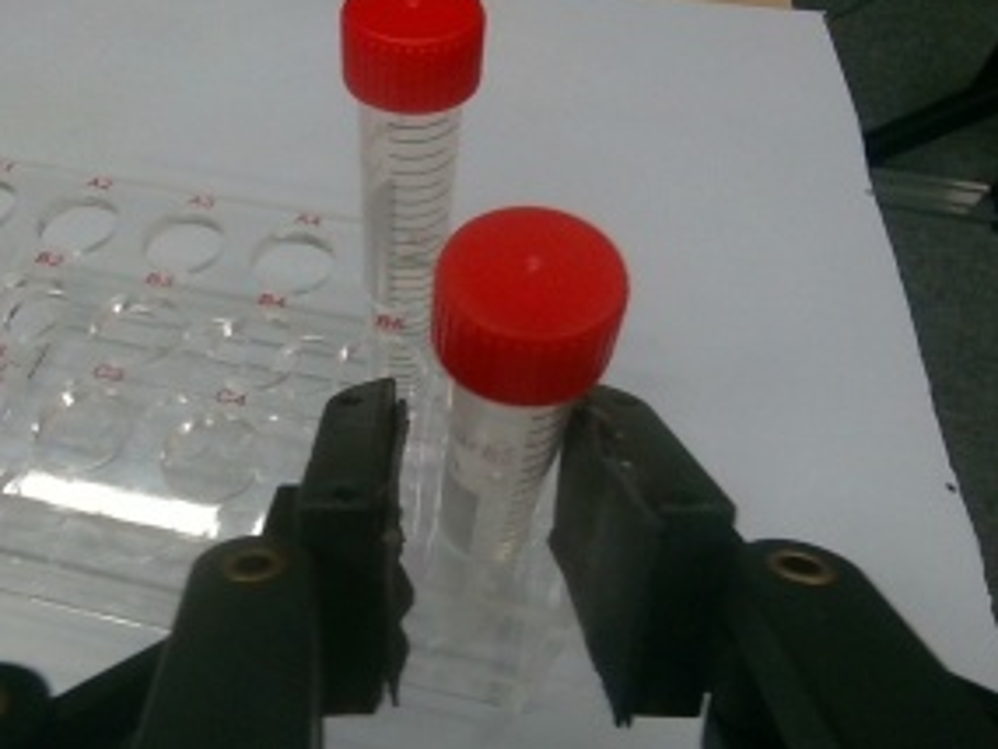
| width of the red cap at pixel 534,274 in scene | 16 mm |
